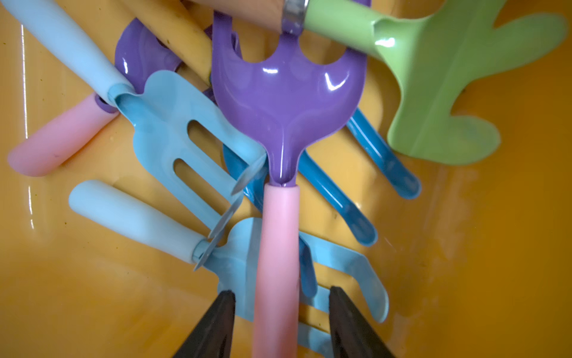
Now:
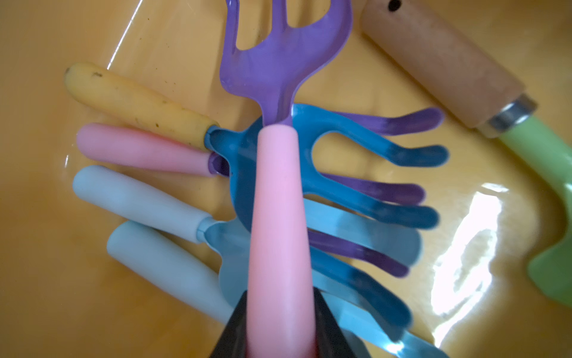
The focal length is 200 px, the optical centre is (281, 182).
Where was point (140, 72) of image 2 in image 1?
[50, 119]
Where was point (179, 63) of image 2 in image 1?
[72, 97]
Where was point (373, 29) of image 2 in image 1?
out of view
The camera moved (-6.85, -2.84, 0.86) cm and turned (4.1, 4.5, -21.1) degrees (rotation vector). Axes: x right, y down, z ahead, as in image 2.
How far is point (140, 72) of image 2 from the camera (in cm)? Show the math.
Same point in image 1: (50, 119)
Lens distortion: small, but non-square pixels can throw off triangulation
Estimated depth ≈ 14.2 cm
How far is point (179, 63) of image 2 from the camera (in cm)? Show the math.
Same point in image 1: (72, 97)
Lens distortion: small, but non-square pixels can throw off triangulation
Estimated depth ≈ 13.6 cm
